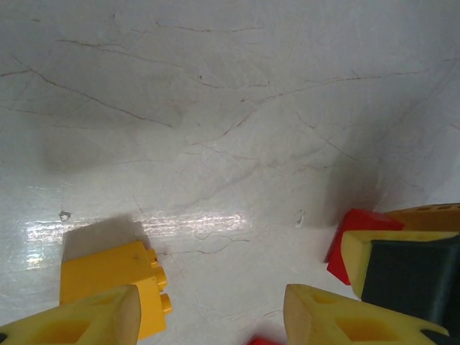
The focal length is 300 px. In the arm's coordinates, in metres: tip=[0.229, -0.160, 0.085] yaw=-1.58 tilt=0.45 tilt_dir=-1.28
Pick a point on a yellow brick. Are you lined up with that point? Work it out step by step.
Yellow brick: at (129, 264)
Spot straight below the gripper: (152, 217)
Offset right in the picture ~ -0.016 m
Offset up in the picture ~ -0.013 m
Picture right, in the arm's axes = (cos(yaw), sin(yaw)) = (cos(-1.58), sin(-1.58)) = (-0.009, -1.000)
Picture up, in the arm's axes = (-sin(yaw), cos(yaw)) = (1.000, -0.009)
Move = offset right * picture right + offset up * picture up = -0.016 * (-0.009, -1.000) + (-0.013) * (1.000, -0.009) = (-0.013, 0.016) m
New position = tip + move = (0.229, -0.160) + (-0.013, 0.016) = (0.216, -0.144) m
Length of the move = sqrt((-0.013)**2 + 0.016**2) = 0.021 m
Lined up (within 0.02 m)? 0.021 >= 0.02, so no
